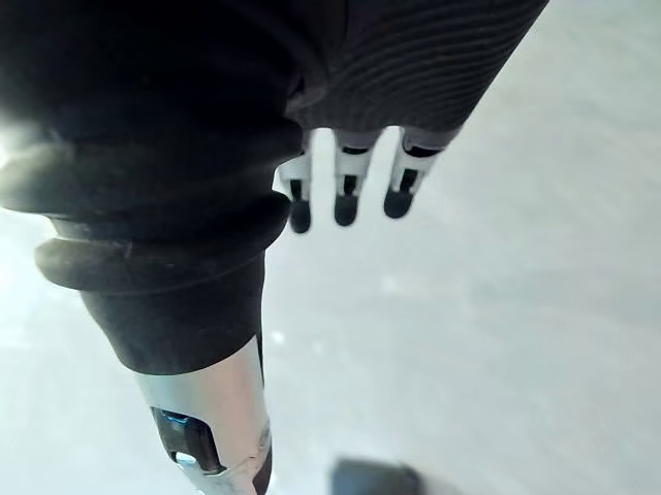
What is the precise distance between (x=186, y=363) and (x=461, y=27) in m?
0.09

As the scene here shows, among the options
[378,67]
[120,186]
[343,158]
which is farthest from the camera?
[343,158]

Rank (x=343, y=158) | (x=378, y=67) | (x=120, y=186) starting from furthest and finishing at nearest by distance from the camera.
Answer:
(x=343, y=158), (x=378, y=67), (x=120, y=186)

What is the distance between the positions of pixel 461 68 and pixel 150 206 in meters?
0.07

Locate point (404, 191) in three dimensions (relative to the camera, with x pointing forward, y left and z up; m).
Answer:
(0.178, -0.048, 0.041)

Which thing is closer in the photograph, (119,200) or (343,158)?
(119,200)

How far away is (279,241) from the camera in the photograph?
0.29 m

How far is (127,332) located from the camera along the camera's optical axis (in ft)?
0.20

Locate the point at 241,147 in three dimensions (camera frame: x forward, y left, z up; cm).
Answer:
(5.2, 1.3, 1.9)

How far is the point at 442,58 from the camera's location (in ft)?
0.22

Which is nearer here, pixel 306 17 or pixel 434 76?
pixel 306 17

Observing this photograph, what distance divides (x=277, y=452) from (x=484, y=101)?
0.32 m

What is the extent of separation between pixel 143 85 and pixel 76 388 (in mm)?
405

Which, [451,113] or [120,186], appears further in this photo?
[451,113]

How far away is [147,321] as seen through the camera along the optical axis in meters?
0.06

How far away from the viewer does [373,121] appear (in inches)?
3.48

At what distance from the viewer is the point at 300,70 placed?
0.06 metres

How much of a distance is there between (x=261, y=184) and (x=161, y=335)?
38mm

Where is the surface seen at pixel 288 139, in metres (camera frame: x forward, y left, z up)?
(0.061, 0.006, 0.024)

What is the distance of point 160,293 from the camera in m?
0.06

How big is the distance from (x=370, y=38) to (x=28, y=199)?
64 millimetres

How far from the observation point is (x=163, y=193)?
4.8cm

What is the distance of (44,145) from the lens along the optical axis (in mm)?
43
